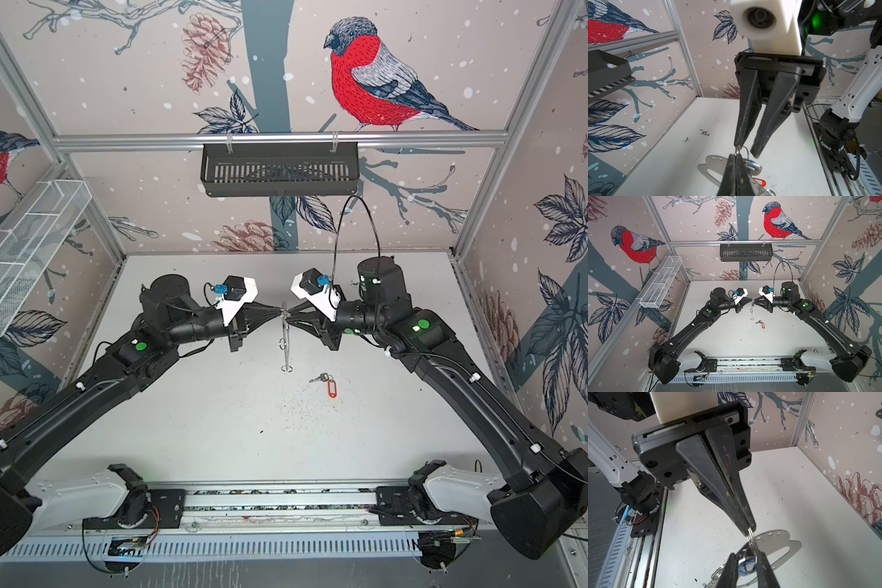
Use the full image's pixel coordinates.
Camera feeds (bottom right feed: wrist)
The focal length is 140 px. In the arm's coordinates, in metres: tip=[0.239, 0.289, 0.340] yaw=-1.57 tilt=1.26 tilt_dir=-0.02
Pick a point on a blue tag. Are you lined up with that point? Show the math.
Blue tag: pixel (746, 566)
Where the gripper would land if it went straight down: (745, 562)
Gap right in the picture: about 0.002 m
Gap up in the picture: about -0.002 m
Picture right, in the arm's axes = (cos(yaw), sin(yaw)) = (cos(-1.57), sin(-1.57)) = (0.001, -1.000)
Picture up, in the arm's axes = (-sin(yaw), cos(yaw)) = (1.000, 0.001)
Move = gap right * picture right + gap up * picture up = 0.002 * (0.001, -1.000) + (-0.002) * (1.000, 0.001) = (-0.002, -0.002) m
Goal = tip + move = (0.239, 0.289) + (-0.002, -0.002) = (0.237, 0.287) m
Length of the move = sqrt((-0.002)^2 + (-0.002)^2) = 0.003 m
Lined up (within 0.02 m)? 0.003 < 0.02, so yes
